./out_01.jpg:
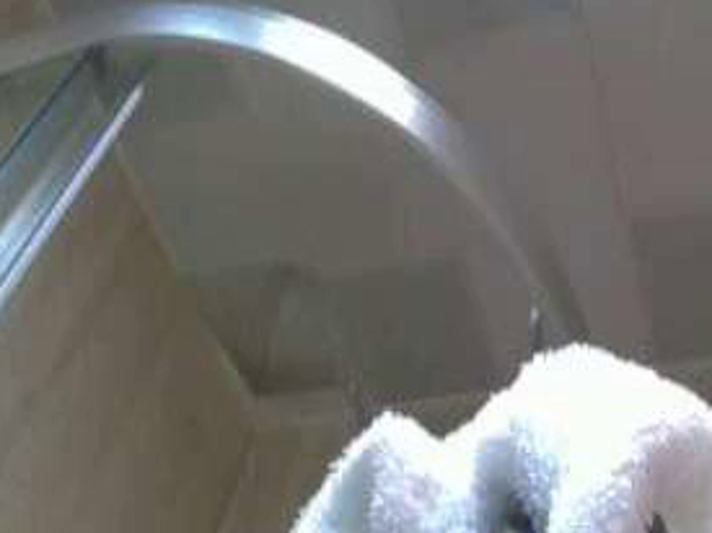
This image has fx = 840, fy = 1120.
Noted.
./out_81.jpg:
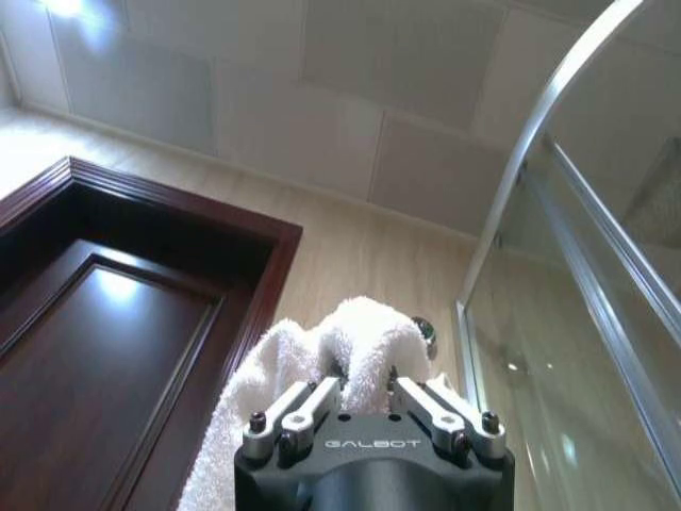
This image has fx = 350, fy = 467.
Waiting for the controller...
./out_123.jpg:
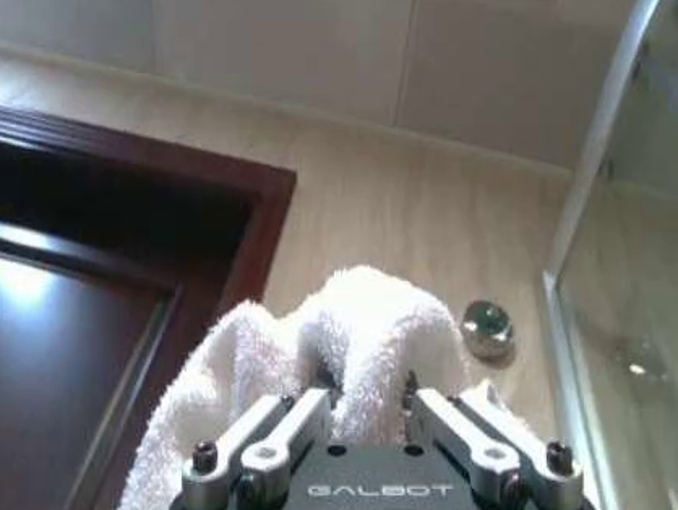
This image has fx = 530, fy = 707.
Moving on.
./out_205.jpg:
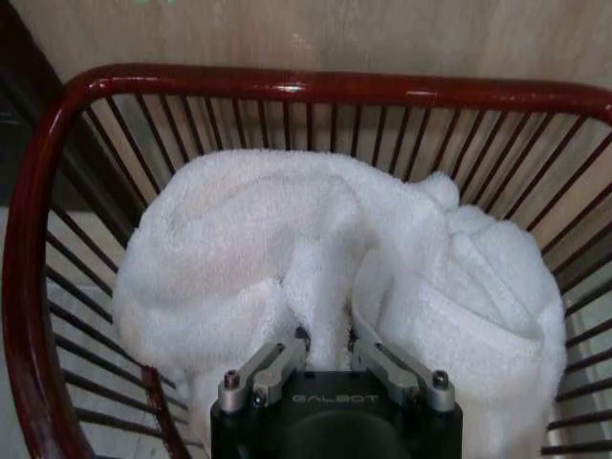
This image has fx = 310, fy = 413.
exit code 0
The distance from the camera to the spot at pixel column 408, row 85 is 0.21 m.
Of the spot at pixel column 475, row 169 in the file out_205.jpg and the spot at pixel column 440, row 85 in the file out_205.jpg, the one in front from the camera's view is the spot at pixel column 440, row 85 in the file out_205.jpg.
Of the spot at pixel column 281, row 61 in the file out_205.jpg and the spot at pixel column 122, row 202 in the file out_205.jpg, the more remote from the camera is the spot at pixel column 122, row 202 in the file out_205.jpg.
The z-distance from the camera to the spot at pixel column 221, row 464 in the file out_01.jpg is 1.82 m.
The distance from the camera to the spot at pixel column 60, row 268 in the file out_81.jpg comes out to 1.03 m.
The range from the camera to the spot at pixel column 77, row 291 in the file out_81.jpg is 1.00 m.
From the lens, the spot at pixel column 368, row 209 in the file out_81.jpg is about 1.35 m away.
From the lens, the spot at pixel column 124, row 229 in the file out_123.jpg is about 1.15 m away.
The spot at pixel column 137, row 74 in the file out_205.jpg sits 0.22 m from the camera.
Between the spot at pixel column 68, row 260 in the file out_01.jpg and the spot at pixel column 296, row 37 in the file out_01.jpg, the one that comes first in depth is the spot at pixel column 296, row 37 in the file out_01.jpg.
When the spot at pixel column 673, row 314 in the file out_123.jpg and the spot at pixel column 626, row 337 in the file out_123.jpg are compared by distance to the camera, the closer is the spot at pixel column 673, row 314 in the file out_123.jpg.
